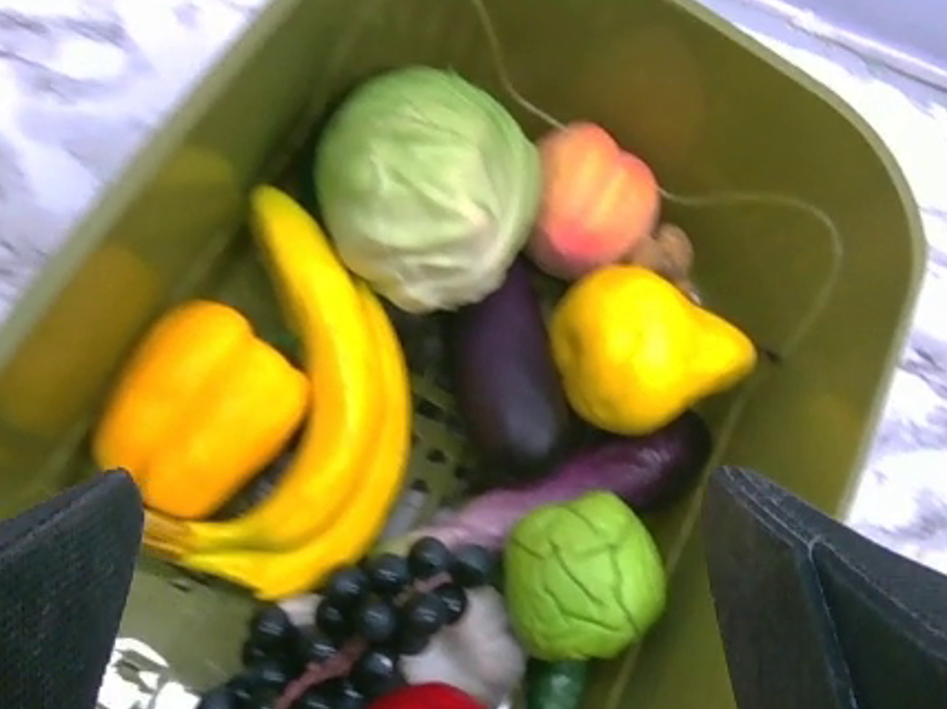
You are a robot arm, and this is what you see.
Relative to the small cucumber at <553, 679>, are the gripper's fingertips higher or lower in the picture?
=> Higher
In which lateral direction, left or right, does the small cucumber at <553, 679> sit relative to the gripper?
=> Right
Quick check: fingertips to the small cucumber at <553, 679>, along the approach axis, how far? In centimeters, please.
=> Roughly 7.4 centimeters
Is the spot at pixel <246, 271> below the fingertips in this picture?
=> No
